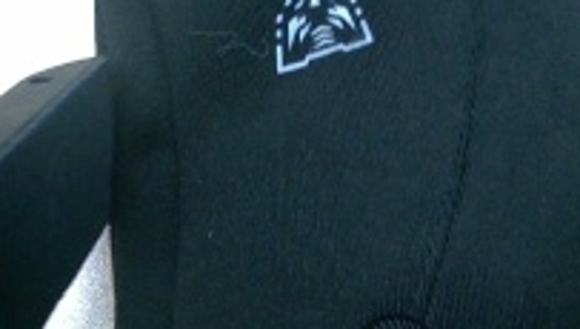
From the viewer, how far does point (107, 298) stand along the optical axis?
9.6 centimetres

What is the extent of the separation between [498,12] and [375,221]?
0.040 m

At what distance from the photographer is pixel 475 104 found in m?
0.094

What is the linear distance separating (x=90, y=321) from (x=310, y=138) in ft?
0.135

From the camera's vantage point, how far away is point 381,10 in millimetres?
97

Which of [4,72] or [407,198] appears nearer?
[407,198]

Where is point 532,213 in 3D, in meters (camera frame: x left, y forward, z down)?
(-0.037, 0.092, 0.007)

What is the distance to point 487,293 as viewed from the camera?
8.9 cm

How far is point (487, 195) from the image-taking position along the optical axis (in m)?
0.092

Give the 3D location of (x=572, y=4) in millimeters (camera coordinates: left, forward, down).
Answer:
(-47, 98, -27)

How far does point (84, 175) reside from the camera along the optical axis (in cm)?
8.9

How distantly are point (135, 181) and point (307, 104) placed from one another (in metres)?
0.029

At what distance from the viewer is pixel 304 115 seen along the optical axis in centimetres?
9.4

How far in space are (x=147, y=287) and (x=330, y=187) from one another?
0.100 feet

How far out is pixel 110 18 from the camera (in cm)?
10.0

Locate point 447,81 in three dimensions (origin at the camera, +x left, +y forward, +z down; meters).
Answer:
(-0.025, 0.095, -0.013)

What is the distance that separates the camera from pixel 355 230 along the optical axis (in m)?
0.090

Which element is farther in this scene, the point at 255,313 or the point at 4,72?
the point at 4,72

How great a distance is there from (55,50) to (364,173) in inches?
2.17
